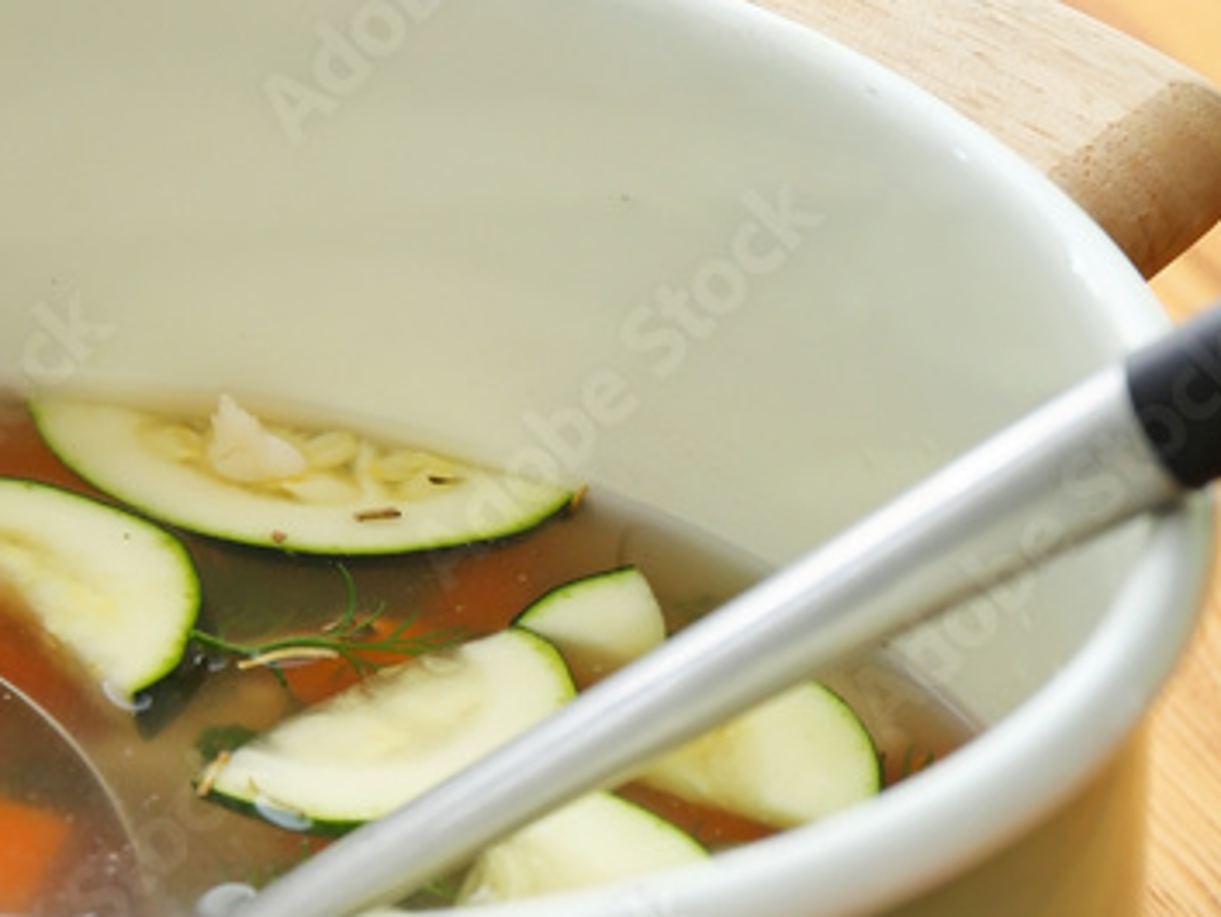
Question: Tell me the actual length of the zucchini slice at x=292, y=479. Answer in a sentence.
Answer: The longest measurement of the zucchini slice at x=292, y=479 is around 62 millimeters.

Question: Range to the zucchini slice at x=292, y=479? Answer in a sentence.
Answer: Looking through the camera, the zucchini slice at x=292, y=479 is about 652 millimeters away.

